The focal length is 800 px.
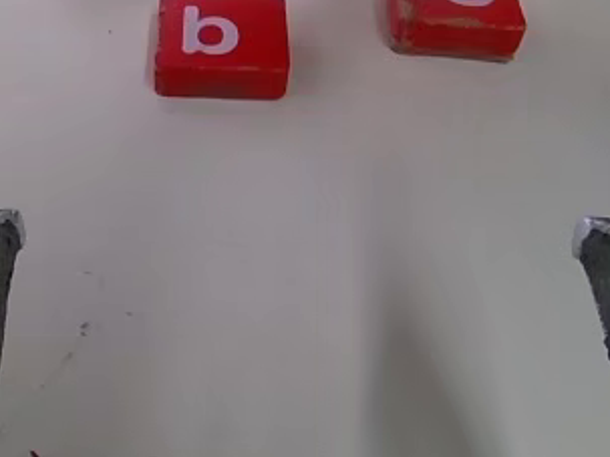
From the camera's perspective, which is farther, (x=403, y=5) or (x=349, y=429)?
(x=403, y=5)

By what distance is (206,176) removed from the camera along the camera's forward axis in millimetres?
167

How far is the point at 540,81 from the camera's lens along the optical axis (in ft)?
0.669

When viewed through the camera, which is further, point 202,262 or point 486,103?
point 486,103

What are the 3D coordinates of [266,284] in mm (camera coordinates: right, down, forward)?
(-7, 11, 153)

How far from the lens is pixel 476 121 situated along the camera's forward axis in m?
0.192

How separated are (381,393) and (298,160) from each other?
5.5cm

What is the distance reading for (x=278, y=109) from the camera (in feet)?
0.600

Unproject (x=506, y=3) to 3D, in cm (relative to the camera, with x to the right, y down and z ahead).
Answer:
(4.8, -5.5, 20.1)

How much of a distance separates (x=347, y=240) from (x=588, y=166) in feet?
0.204

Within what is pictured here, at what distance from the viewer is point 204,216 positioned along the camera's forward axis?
0.160m

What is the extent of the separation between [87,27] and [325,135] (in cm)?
6.3

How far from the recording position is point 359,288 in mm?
156

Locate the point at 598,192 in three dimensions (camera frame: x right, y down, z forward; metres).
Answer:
(0.063, -0.008, 0.185)

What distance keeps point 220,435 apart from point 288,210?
51 mm

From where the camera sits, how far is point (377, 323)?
0.501ft

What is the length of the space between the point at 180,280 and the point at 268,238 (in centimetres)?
2.1

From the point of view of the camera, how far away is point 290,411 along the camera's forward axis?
13.9 cm

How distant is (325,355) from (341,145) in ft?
0.173

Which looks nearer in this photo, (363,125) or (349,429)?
(349,429)

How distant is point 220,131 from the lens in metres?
0.175
